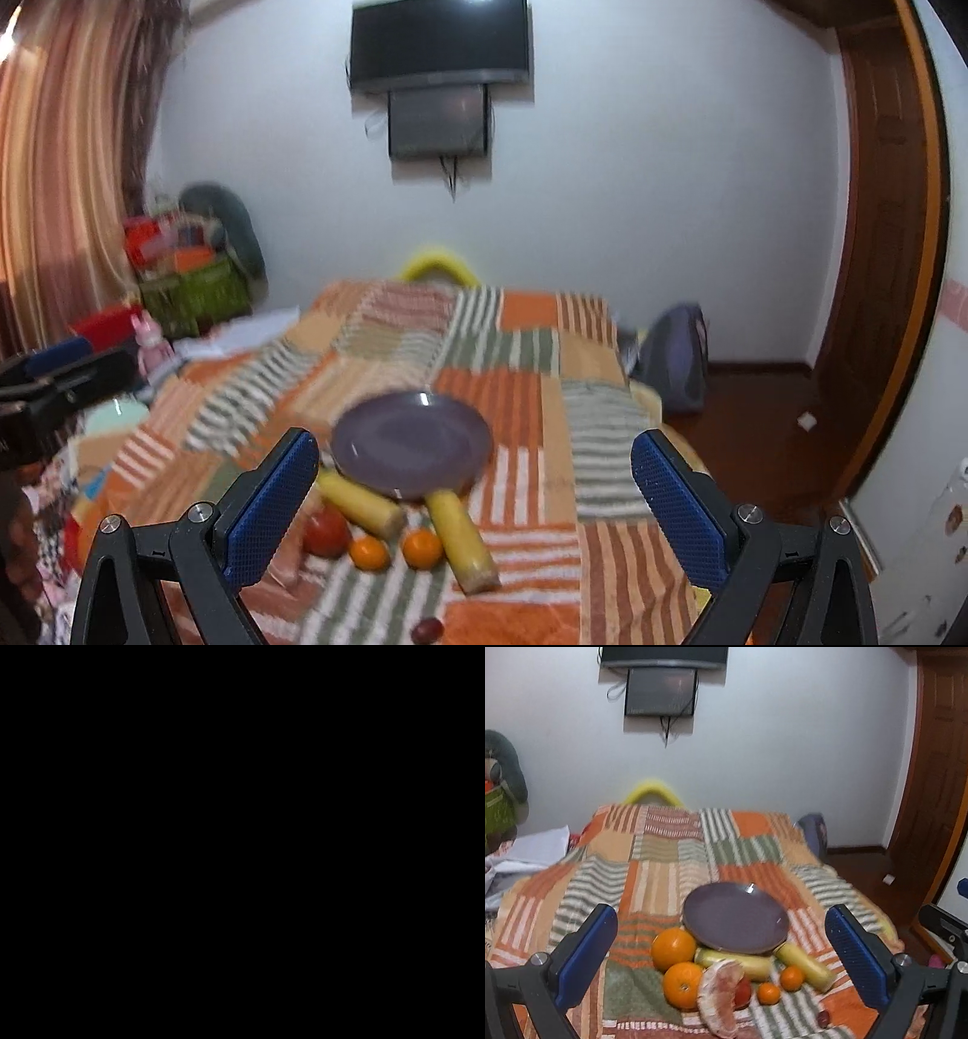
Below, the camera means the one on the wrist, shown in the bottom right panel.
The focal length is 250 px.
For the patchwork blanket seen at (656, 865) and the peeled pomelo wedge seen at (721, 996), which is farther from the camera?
The farther one is the patchwork blanket.
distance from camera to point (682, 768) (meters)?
About 1.456 m.
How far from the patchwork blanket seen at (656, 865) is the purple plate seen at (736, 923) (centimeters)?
Roughly 25.4 cm.
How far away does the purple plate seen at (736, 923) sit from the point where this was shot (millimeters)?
Maybe 435 mm.
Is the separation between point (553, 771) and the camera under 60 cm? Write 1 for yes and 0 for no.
0
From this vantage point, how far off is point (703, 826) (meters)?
Depth: 0.786 m.
